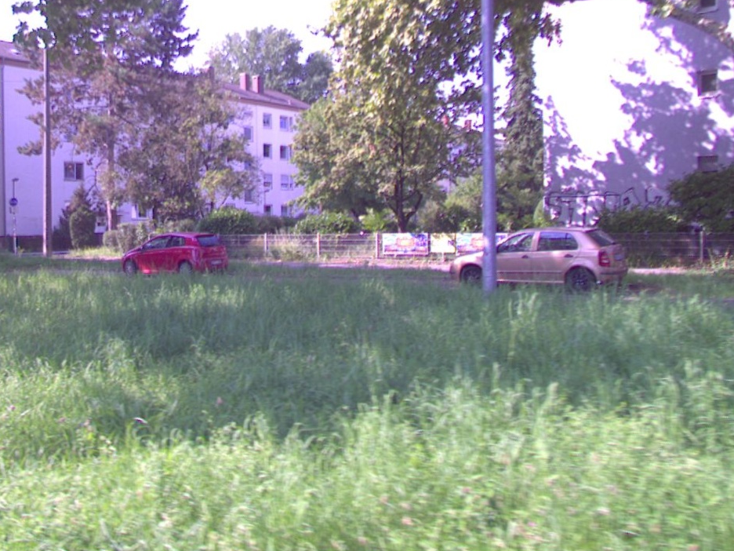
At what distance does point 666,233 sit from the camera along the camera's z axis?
2430 cm

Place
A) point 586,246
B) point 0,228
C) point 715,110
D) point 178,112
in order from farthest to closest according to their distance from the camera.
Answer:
point 0,228, point 178,112, point 715,110, point 586,246

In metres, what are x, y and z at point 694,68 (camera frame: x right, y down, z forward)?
(10.63, -6.72, 28.16)

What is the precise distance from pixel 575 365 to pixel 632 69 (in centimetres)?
2582

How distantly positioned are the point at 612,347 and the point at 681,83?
83.3 ft

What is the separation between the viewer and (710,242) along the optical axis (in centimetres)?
2360

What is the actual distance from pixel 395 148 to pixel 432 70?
10.0 feet

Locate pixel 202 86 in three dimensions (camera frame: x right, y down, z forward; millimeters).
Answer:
(-7745, -8686, 36000)

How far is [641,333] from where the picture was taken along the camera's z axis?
5.97 metres

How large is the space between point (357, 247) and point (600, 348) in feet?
81.5

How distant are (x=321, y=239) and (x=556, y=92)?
33.3 feet

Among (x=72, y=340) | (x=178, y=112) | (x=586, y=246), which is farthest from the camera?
(x=178, y=112)

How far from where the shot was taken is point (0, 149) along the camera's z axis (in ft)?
159

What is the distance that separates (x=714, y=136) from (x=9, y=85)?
136ft

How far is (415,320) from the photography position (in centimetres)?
824

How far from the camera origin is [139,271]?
12836 millimetres

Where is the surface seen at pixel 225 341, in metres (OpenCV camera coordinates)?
(-1.20, 0.54, 6.55)

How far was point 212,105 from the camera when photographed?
35.8 metres

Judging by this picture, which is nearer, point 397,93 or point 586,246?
point 586,246

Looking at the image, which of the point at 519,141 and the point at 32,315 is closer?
the point at 32,315

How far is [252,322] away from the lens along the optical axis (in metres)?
6.92

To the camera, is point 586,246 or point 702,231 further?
point 702,231

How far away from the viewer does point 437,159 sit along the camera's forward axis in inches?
1096
